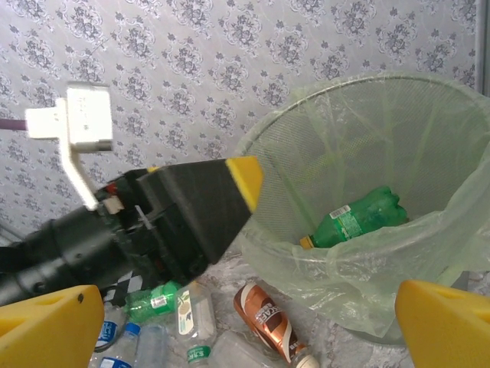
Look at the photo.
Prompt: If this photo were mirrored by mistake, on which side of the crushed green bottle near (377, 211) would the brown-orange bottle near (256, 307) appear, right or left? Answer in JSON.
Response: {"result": "right"}

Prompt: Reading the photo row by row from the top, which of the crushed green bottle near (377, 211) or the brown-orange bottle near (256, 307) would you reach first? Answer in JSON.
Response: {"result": "the crushed green bottle"}

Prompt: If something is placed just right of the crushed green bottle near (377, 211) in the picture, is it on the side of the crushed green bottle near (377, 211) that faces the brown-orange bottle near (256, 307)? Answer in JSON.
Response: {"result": "no"}

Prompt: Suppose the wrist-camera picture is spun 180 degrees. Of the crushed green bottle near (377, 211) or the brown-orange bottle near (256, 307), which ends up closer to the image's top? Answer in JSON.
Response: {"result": "the brown-orange bottle"}

